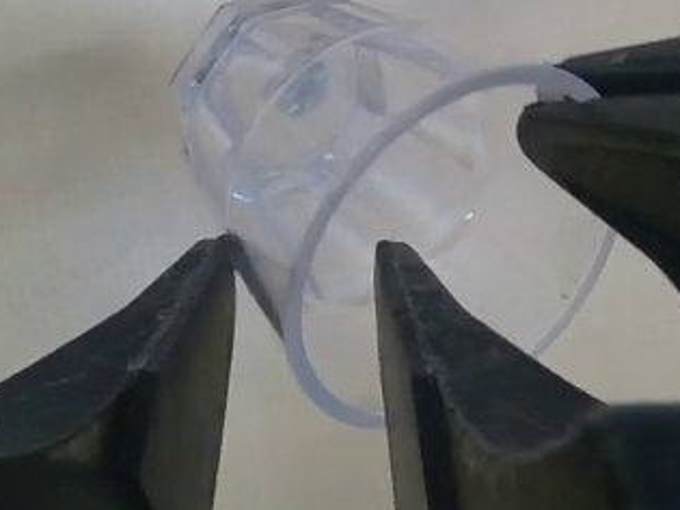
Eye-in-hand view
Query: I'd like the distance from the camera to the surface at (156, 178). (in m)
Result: 0.239 meters
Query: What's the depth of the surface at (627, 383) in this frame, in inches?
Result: 13.3 inches
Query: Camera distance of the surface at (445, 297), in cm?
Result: 11.3 centimeters
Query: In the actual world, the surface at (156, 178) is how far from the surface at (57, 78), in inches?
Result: 1.5 inches
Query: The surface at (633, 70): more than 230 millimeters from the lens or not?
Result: nope
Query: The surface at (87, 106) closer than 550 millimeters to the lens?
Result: yep
